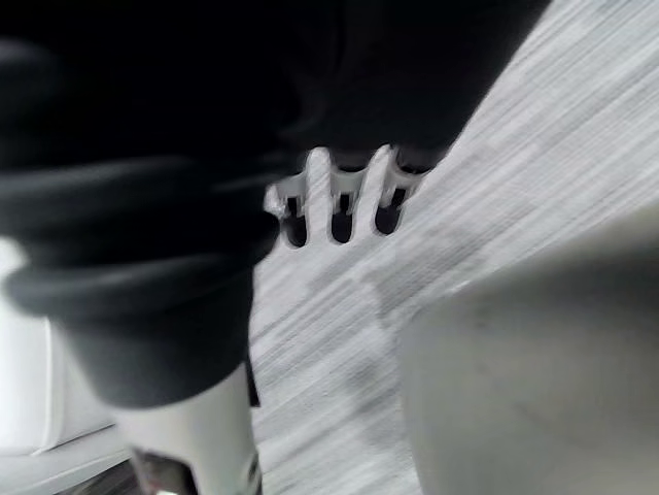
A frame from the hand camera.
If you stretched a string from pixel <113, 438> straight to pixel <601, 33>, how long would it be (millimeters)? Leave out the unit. 1102
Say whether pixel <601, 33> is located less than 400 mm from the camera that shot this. nope
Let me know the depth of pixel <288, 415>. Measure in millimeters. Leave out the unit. 599
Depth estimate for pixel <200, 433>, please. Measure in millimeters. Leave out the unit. 65
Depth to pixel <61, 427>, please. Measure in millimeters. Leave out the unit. 495
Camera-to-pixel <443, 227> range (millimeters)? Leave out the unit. 535
